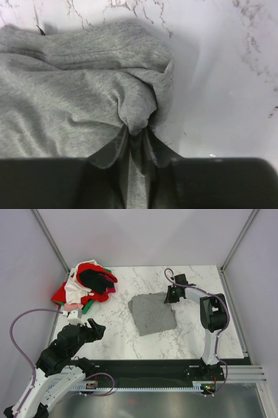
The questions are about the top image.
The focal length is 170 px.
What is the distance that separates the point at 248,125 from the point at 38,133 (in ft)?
0.595

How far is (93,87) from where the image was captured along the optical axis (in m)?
0.137

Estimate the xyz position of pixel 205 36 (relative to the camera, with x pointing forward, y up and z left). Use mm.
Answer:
(111, 45, -44)

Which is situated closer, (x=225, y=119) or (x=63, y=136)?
(x=225, y=119)

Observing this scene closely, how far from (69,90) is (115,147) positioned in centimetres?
7.5

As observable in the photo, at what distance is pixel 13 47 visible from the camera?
16.4 centimetres

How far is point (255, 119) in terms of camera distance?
11.7 centimetres

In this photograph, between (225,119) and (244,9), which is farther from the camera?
(225,119)

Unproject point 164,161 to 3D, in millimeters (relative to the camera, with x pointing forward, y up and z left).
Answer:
(72, -24, -11)

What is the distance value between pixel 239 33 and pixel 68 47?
127 millimetres

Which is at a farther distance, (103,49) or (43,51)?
(43,51)

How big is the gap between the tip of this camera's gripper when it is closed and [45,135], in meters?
0.089

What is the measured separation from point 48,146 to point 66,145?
0.069 feet

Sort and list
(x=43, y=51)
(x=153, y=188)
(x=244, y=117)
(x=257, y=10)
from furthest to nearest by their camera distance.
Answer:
1. (x=43, y=51)
2. (x=244, y=117)
3. (x=257, y=10)
4. (x=153, y=188)

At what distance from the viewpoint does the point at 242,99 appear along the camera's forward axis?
11.5 centimetres

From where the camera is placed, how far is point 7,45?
16.7cm

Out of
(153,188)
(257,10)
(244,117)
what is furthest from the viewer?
(244,117)

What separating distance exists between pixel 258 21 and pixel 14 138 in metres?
0.223

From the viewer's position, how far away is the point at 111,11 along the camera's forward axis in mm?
128

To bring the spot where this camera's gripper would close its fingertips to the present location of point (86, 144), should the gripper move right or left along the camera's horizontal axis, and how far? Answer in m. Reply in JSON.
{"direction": "left", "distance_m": 0.044}

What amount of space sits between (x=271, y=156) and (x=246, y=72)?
6.5 cm

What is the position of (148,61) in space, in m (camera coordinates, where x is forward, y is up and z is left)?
(0.122, 0.031, -0.007)

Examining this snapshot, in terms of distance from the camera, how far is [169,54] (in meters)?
0.117

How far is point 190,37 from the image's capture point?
0.114m

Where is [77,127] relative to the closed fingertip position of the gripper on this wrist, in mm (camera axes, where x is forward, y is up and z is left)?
(1, 1, 52)

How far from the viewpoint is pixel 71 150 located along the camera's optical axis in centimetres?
15.7

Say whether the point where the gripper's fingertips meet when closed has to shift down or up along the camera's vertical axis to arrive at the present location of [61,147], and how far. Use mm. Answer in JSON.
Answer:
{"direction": "down", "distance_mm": 19}
